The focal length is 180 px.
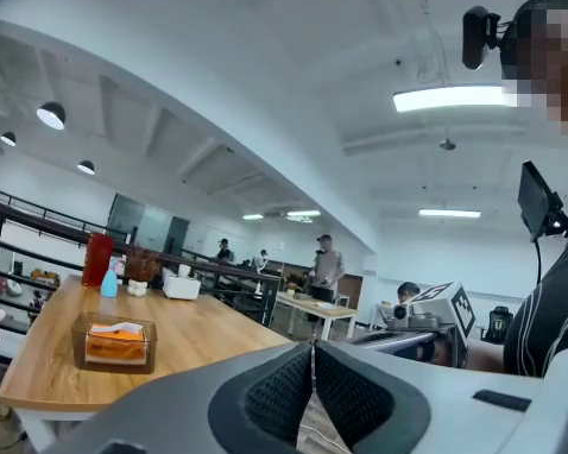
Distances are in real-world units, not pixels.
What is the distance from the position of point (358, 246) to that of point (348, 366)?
17.524 feet

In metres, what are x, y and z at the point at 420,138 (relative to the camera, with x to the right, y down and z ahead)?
(2.048, -1.466, 2.246)

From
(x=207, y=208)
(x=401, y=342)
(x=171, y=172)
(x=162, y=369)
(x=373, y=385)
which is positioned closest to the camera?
(x=373, y=385)

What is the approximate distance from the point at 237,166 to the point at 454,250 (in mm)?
6008

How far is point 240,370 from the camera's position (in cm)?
6.6

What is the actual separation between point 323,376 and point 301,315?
405.7cm

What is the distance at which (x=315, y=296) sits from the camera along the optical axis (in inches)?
102.58

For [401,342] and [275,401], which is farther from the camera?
[401,342]

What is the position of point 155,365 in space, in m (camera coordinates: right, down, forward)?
(-0.381, 0.370, 0.370)

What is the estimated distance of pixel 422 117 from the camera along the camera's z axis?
2.035 meters

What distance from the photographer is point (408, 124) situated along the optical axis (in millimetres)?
2265

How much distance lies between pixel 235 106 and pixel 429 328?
2.207m

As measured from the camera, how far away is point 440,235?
361.4 cm

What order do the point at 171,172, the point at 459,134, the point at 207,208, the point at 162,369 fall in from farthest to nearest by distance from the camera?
the point at 207,208
the point at 171,172
the point at 459,134
the point at 162,369

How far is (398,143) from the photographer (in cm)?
249.1

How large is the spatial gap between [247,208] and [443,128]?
20.573 ft

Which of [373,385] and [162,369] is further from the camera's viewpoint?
[162,369]

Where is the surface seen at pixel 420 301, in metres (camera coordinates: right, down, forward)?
(0.174, 0.092, 0.179)

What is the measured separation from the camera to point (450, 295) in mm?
145

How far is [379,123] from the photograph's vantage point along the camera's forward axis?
248.1 cm

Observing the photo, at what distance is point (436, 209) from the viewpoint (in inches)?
113.38

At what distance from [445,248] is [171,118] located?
23.380 ft

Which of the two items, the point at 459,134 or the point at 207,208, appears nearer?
the point at 459,134
